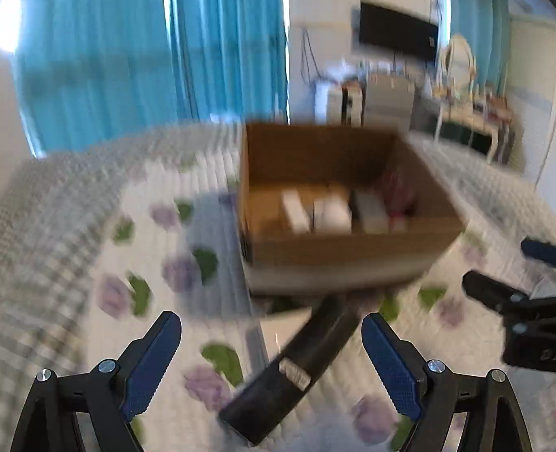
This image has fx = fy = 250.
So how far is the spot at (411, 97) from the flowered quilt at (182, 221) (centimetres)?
Best guess: 184.5 cm.
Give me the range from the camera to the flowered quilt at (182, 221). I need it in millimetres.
I'd say 296 mm.
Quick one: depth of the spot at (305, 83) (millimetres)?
1781 mm.
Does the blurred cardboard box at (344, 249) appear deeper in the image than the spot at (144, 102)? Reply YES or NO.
NO
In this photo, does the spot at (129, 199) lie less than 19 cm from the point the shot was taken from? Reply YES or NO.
NO
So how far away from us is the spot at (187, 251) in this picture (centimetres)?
26.1 cm from the camera.
